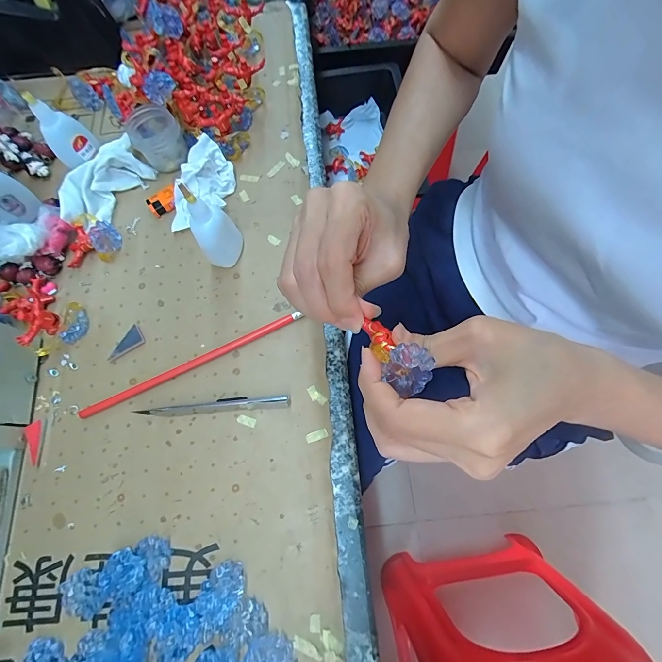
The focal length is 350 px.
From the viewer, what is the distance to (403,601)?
30.49 inches

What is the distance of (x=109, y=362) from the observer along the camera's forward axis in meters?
0.338

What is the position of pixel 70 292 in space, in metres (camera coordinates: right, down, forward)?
(-0.275, -0.041, 0.370)

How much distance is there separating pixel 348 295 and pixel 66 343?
1.042 ft

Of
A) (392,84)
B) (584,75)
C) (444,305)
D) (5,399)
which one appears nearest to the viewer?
(584,75)

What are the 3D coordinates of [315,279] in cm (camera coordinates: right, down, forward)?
(-0.8, -2.8, 18.7)

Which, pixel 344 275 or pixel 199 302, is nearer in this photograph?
pixel 344 275

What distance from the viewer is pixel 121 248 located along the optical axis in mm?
380

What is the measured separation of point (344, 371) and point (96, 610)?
0.273 metres

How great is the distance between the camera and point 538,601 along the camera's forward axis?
742 mm

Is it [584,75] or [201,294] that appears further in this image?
[201,294]

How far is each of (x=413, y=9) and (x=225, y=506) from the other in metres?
0.990

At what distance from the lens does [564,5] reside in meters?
0.170

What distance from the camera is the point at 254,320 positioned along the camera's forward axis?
34.2 cm

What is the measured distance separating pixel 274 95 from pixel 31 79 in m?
0.357

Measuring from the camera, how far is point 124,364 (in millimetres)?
338

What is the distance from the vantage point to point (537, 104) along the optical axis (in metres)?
0.202

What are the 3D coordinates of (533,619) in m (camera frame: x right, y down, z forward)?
(0.420, 0.597, 0.724)

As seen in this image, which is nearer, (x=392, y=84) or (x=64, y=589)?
(x=64, y=589)

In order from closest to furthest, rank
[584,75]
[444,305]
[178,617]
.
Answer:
[584,75]
[178,617]
[444,305]

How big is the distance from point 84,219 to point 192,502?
1.050 feet

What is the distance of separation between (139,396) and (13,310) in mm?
162

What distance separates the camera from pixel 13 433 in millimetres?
312
